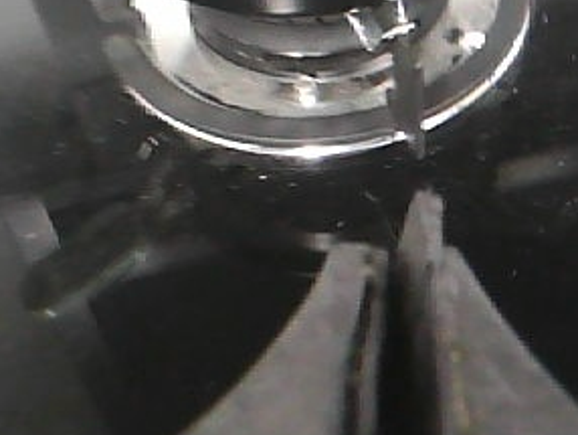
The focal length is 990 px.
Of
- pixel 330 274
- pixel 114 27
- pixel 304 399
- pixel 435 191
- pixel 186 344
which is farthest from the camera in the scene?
pixel 114 27

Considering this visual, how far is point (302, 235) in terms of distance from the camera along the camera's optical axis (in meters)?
0.348

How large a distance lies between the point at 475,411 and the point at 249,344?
25.4cm

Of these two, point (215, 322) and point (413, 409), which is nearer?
point (413, 409)

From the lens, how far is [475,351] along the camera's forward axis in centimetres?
8.5

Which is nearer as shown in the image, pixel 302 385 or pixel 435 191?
pixel 302 385

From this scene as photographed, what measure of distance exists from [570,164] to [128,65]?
0.175 m

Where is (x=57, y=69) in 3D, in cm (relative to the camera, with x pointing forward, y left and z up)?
(41.7, 9.4, 6.1)

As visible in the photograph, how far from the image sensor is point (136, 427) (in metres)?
0.315

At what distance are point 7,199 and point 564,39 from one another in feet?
0.736

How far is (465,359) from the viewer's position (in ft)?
0.273

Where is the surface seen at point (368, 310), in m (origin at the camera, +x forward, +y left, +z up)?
(0.098, -0.008, -0.009)

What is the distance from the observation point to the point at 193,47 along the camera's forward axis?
0.396 meters

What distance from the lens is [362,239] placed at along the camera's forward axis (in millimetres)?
345

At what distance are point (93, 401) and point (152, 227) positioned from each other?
0.065 m

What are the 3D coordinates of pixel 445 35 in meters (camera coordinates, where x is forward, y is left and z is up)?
(0.388, -0.062, 0.072)

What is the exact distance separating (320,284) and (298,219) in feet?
0.814

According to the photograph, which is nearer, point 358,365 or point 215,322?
point 358,365

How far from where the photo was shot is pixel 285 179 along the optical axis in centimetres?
36.4

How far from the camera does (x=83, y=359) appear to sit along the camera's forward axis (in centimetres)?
33.1

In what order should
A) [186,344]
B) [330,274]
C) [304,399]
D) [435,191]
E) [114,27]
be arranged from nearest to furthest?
[304,399], [330,274], [186,344], [435,191], [114,27]

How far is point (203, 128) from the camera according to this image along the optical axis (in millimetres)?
374

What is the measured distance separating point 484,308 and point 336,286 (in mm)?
16
